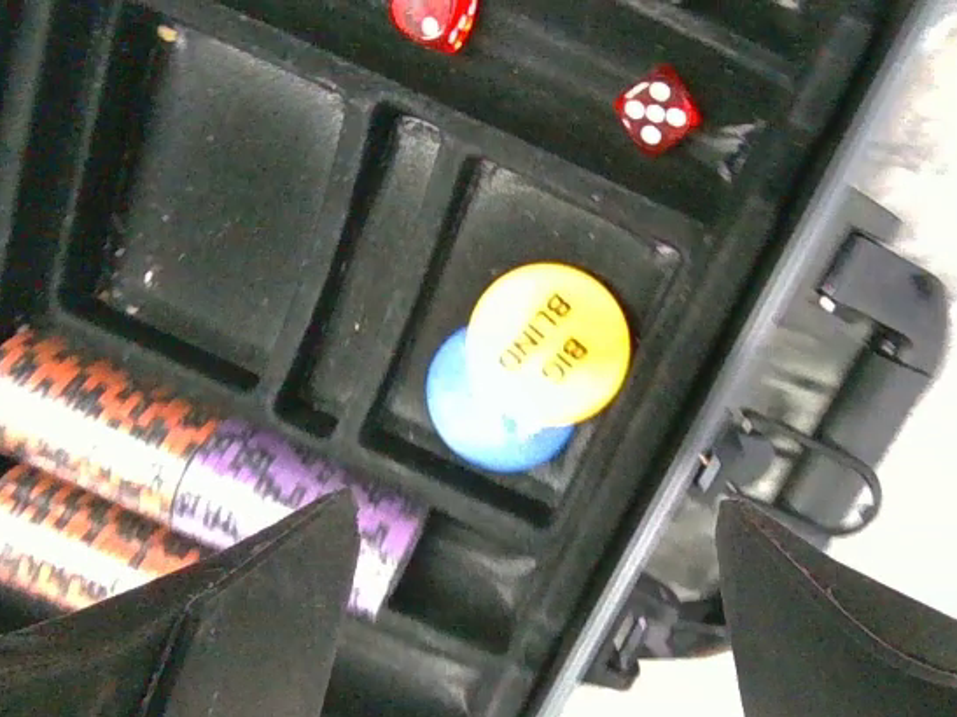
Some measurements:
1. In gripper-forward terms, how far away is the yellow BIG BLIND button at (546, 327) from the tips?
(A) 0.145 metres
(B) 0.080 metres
B
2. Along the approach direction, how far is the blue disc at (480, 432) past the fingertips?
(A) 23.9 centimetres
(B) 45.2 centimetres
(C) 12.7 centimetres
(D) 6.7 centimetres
D
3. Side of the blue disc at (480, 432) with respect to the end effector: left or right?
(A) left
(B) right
A
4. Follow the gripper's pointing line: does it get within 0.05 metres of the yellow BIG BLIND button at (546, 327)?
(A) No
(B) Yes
B
